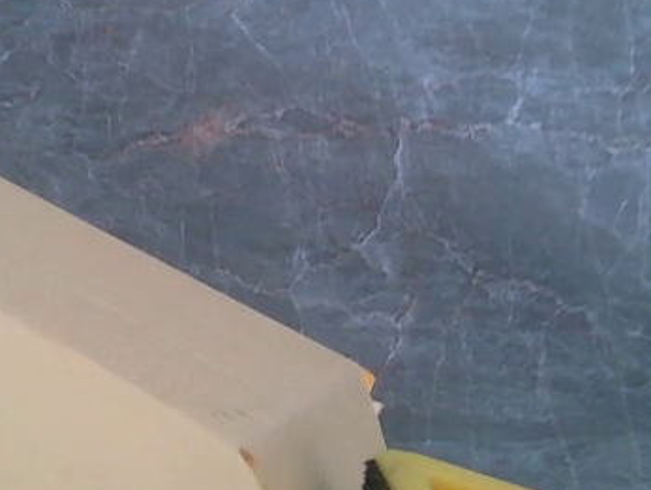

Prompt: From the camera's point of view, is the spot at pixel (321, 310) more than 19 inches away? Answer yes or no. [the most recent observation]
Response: No.

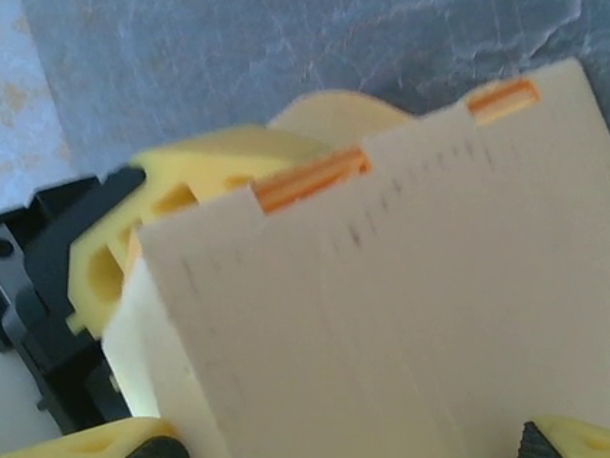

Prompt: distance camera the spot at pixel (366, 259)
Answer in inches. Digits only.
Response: 3

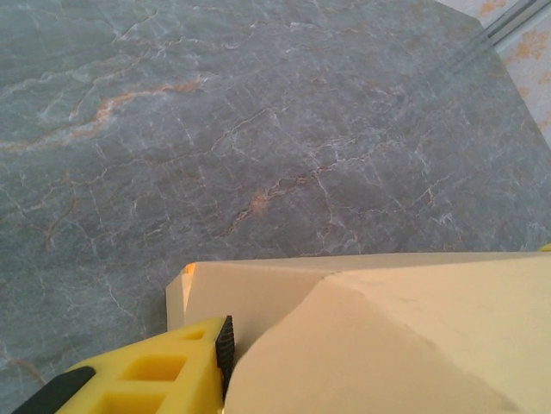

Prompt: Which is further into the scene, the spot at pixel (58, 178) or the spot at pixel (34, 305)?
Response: spot at pixel (58, 178)

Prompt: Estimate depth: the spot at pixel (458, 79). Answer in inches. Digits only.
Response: 19

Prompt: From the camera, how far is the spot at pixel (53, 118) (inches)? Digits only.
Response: 8

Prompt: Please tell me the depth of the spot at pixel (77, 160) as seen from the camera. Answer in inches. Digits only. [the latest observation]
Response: 7

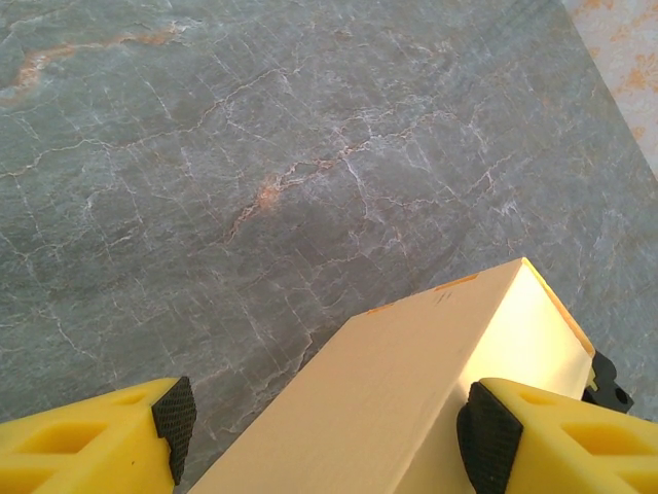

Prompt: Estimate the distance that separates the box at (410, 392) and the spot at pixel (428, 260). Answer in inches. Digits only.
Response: 6

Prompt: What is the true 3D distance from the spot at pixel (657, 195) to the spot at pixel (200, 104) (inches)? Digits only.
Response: 22

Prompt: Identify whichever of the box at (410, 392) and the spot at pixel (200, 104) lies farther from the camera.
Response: spot at pixel (200, 104)

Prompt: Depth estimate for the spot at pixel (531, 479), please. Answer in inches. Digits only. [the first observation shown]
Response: 8

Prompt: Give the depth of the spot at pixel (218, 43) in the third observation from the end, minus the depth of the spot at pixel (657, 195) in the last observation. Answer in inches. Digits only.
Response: -10

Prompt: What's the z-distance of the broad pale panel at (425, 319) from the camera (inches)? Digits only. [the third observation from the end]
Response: 4

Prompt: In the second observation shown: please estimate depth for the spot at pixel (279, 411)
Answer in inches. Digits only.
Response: 3

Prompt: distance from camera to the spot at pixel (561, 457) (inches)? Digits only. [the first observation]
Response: 8

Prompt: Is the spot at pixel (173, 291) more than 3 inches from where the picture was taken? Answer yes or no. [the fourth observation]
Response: Yes.

